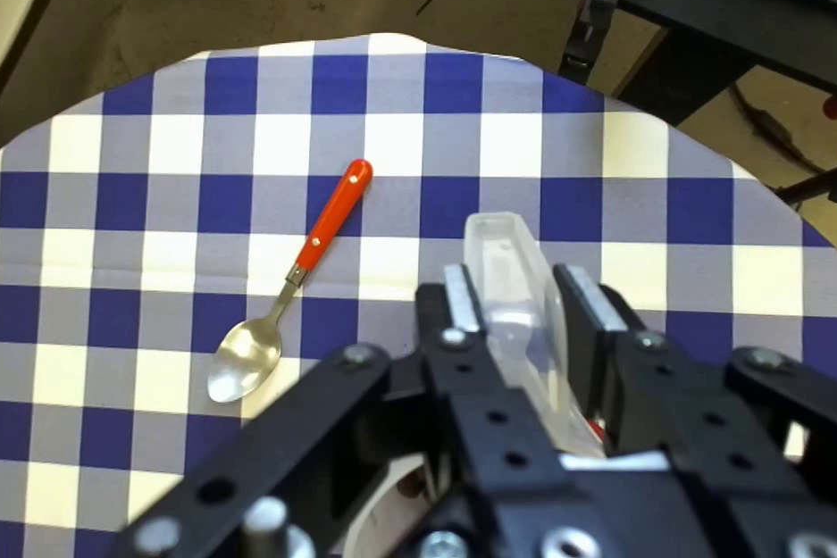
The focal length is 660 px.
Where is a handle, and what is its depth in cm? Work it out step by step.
Pixel: (359, 172)
Edges: (300, 268), (367, 161)
Apparent size = √((367 − 300)² + (268 − 161)²) = 126 px
Physical size ≈ 9.1 cm
Depth = focal length × physical size ÷ apparent size = 660 × 9.1 ÷ 126 = 47.7 cm
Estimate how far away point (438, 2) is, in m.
1.277
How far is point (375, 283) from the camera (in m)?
0.471
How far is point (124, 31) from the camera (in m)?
1.370
